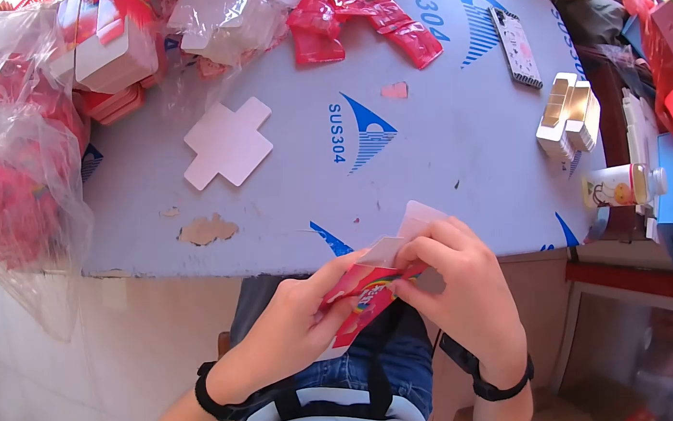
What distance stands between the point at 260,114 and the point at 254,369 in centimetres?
27.3

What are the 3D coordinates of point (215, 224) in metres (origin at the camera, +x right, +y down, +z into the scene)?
(-0.137, 0.016, 0.318)

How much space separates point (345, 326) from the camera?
293 millimetres

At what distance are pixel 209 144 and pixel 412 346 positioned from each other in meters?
0.420

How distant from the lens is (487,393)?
0.217 m

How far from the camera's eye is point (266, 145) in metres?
0.329

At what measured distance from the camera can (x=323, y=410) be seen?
31.0 cm

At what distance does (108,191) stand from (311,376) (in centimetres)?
37.3

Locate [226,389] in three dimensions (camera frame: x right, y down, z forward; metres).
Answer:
(-0.091, 0.154, 0.209)

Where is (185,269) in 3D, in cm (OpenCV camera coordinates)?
(-17.5, 6.8, 30.9)

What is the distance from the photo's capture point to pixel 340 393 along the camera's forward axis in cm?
32.4

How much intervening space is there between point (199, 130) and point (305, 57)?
16.0 cm

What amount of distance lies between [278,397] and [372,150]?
33.0 cm

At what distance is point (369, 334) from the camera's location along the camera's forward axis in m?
0.381

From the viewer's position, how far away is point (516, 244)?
369mm

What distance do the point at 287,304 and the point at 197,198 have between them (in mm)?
186

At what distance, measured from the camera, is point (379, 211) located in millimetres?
345

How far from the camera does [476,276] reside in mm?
184
